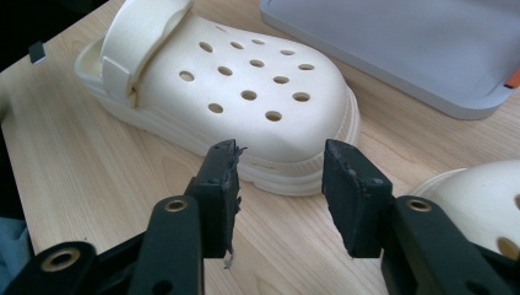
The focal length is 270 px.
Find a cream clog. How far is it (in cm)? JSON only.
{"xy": [205, 82], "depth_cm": 16.2}
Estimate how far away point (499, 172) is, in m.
0.109
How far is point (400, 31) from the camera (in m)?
0.229
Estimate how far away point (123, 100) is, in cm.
18.7
